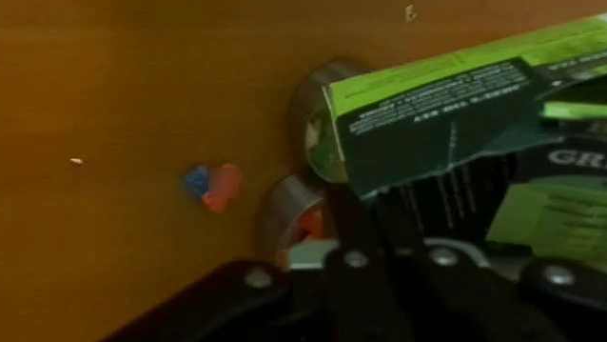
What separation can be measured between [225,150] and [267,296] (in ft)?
0.817

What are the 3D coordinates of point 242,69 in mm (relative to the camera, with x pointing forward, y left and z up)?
(346, 31, 51)

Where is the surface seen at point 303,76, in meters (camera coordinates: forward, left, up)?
(0.363, 0.001, 0.049)

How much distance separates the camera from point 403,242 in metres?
0.140

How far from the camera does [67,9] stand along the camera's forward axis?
296mm

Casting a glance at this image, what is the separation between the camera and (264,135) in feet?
1.205

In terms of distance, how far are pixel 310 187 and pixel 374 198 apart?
223 millimetres

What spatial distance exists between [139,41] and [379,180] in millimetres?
193

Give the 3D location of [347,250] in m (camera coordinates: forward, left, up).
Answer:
(0.132, -0.008, -0.015)

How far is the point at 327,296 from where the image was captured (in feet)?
0.373

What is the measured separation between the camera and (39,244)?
337 mm

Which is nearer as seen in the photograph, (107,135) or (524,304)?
(524,304)

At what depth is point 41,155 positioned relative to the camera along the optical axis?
1.044 ft

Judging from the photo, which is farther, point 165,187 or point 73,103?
point 165,187

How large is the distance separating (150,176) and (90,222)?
38 mm

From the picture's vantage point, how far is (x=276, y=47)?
0.349m

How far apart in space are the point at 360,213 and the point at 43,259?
0.787 ft

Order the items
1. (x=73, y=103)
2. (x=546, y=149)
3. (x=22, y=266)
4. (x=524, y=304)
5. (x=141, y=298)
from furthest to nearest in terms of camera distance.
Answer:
(x=141, y=298), (x=22, y=266), (x=73, y=103), (x=546, y=149), (x=524, y=304)

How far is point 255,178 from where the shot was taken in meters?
0.376

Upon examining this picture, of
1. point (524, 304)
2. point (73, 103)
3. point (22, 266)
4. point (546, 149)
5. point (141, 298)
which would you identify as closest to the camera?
point (524, 304)

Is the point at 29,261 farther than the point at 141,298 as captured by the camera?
No

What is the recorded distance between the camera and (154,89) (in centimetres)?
33.0

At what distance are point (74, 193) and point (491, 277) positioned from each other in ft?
0.827
